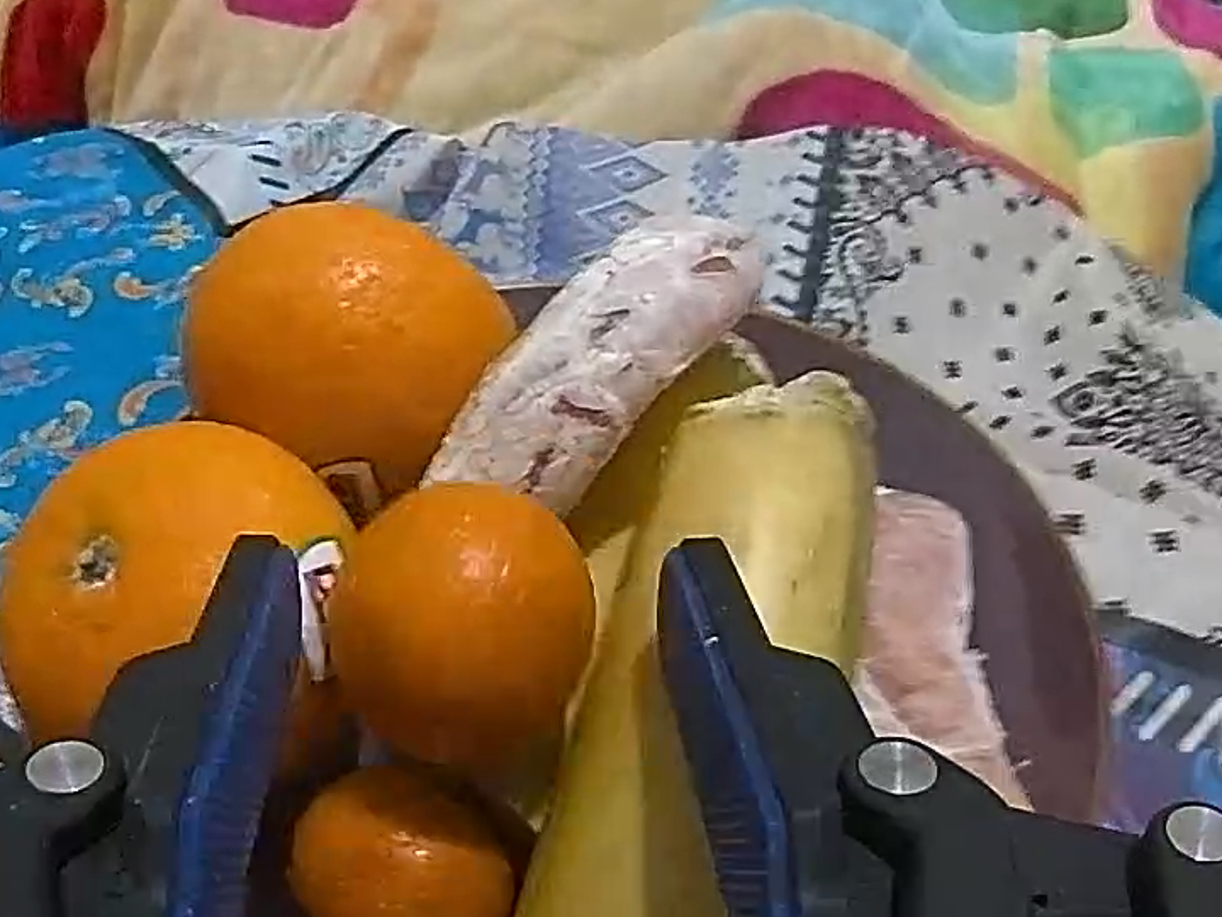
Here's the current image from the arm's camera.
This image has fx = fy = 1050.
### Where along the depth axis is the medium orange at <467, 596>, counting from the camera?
The medium orange at <467, 596> sits about 12.1 centimeters away.

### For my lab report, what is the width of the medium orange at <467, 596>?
Looks like 3.2 centimeters.

